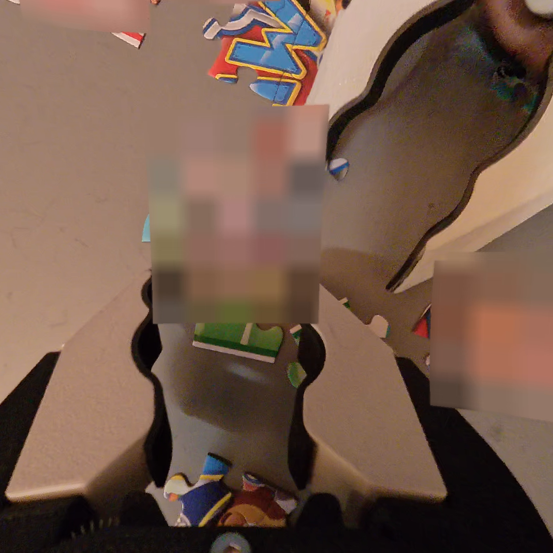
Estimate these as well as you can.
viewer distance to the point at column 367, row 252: 17.1 centimetres
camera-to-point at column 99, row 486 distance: 5.6 centimetres
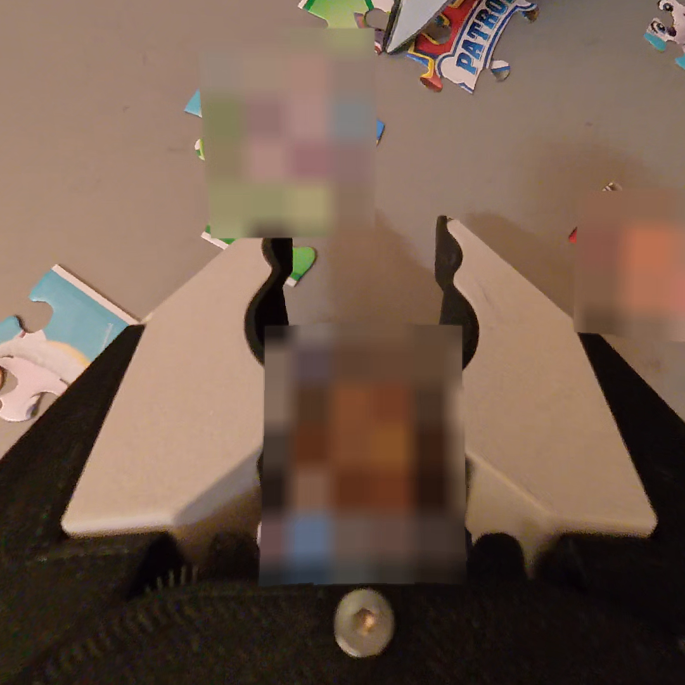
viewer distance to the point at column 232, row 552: 6.5 centimetres
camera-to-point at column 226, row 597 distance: 5.7 centimetres
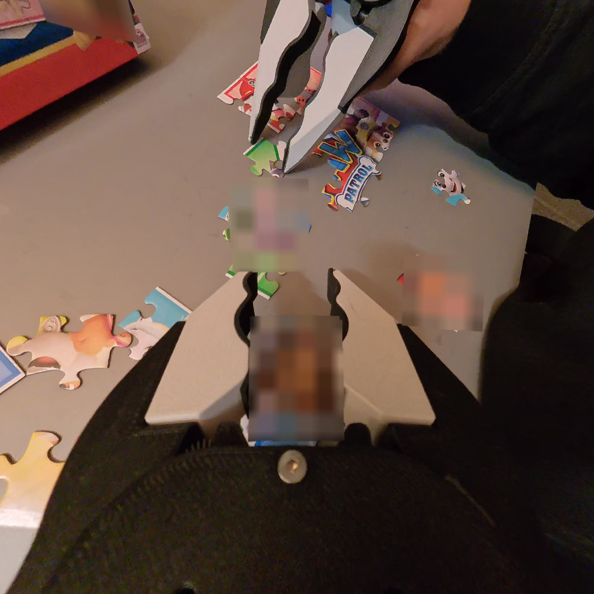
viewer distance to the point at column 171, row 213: 18.9 centimetres
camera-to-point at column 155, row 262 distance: 17.4 centimetres
